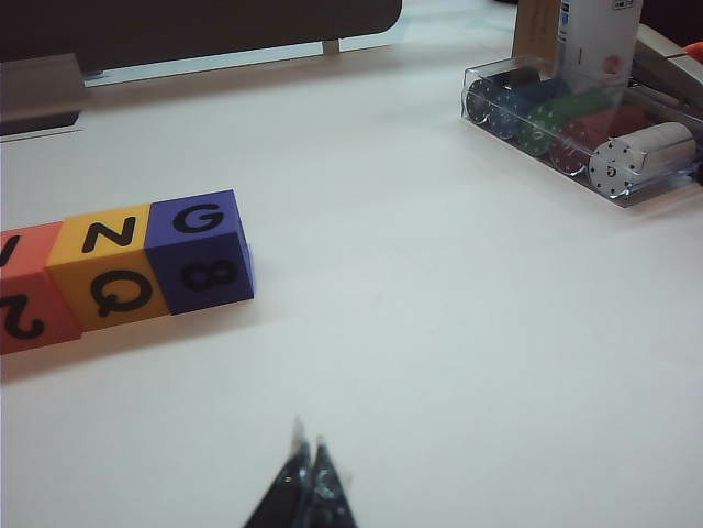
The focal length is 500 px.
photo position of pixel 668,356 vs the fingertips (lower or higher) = Higher.
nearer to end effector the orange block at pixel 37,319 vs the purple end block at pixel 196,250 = The purple end block.
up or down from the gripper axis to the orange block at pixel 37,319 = Down.
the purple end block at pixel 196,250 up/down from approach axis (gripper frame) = 6.0 cm down.
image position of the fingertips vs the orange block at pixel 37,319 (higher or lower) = Lower.
